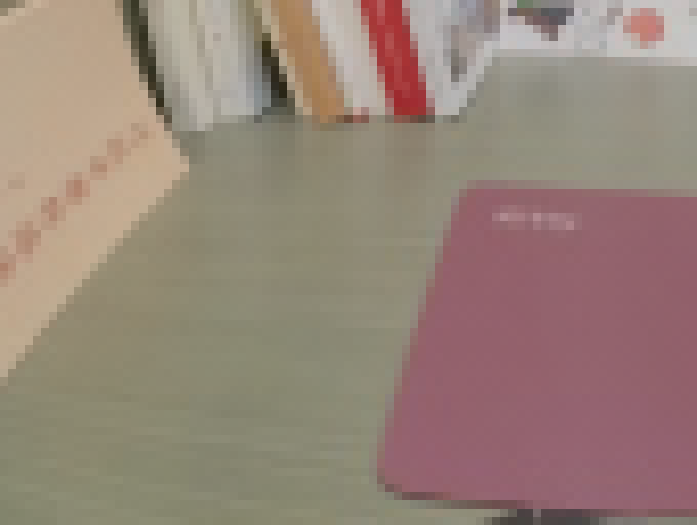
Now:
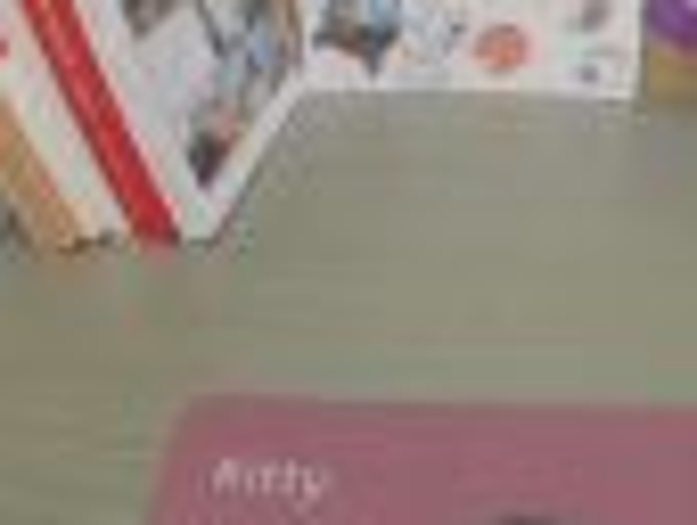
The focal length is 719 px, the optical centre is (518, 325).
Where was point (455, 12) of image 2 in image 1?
out of view
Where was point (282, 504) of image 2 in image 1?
[549, 235]
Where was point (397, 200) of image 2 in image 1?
[585, 108]
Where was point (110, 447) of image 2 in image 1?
[406, 212]
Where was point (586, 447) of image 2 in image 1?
out of view
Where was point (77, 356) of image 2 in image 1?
[363, 173]
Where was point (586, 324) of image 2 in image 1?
out of view
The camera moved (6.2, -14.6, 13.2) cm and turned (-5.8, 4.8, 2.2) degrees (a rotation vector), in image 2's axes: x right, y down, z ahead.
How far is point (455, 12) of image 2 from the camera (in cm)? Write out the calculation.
Match in image 1: out of view, so can't triangulate
Estimated depth ≈ 41.1 cm
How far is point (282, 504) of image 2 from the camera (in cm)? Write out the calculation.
Match in image 1: (549, 235)
Lens distortion: too large to triangulate
Estimated depth ≈ 23.2 cm
